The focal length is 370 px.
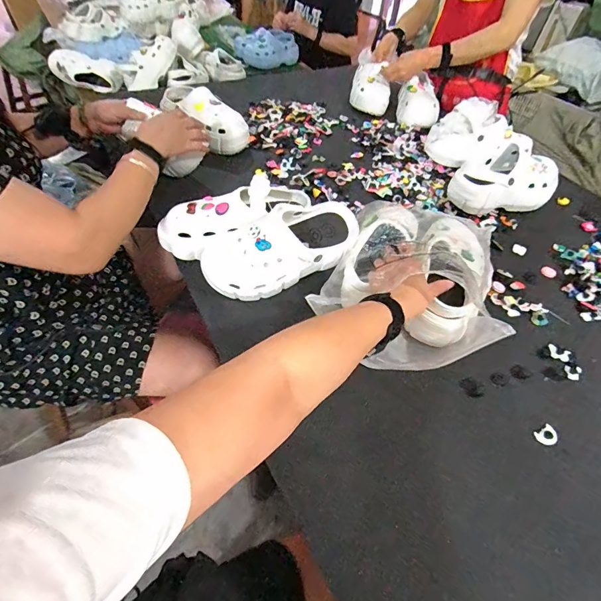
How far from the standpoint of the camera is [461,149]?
0.881 m

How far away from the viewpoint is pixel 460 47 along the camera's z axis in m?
0.997

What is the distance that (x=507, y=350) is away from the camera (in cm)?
57.7

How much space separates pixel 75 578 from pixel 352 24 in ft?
7.090

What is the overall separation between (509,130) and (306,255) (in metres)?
0.670

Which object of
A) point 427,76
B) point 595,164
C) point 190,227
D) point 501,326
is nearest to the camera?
point 501,326

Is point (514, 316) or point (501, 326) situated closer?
point (501, 326)

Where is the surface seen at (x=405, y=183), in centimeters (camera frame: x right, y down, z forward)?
(24.8, -27.6, 87.5)

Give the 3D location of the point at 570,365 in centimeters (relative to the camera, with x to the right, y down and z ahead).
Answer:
(41.5, 10.0, 57.1)

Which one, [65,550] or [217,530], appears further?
[217,530]

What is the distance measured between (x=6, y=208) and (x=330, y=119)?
88.1 centimetres

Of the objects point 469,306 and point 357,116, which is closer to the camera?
point 469,306

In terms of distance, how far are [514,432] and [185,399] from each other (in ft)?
1.465

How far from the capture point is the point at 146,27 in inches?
66.81

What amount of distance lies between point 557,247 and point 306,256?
22.25 inches

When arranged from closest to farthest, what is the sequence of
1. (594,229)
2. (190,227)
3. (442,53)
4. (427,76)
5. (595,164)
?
(190,227), (594,229), (442,53), (427,76), (595,164)

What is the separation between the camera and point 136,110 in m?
0.751

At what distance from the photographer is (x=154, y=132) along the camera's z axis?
26.71 inches

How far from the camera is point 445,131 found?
866 mm

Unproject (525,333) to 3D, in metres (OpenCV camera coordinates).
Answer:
(0.370, 0.055, 0.610)

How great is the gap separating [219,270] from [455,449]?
429mm

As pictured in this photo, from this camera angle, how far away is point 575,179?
1.839 m

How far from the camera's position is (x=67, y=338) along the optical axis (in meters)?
0.716
